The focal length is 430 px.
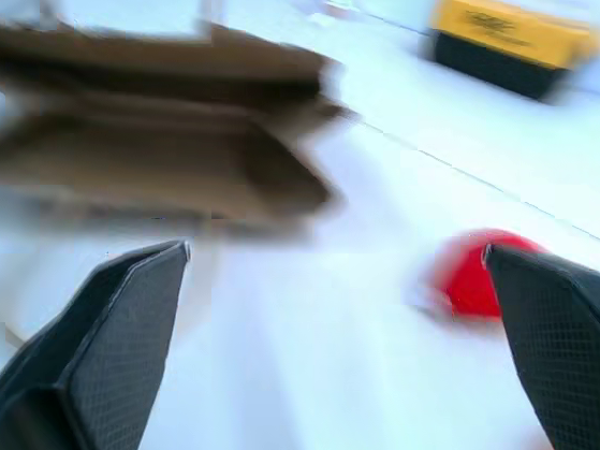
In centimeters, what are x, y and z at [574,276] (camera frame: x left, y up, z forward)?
(-4.7, -0.9, 7.1)

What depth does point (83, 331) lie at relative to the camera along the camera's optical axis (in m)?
0.061

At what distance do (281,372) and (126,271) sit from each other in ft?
0.421

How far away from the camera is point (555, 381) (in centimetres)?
7.2

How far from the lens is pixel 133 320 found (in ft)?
0.237

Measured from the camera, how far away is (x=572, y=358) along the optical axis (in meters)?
0.067

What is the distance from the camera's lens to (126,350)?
0.226 ft

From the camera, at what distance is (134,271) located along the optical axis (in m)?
0.074

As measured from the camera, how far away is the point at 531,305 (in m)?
0.081

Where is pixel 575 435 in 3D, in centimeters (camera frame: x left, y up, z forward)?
(-4.5, -3.4, 6.7)

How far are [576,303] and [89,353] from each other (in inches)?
2.95

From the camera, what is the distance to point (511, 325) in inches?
3.53

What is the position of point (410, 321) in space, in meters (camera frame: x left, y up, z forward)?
(-0.057, -0.050, 0.218)

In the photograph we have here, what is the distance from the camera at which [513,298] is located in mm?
89
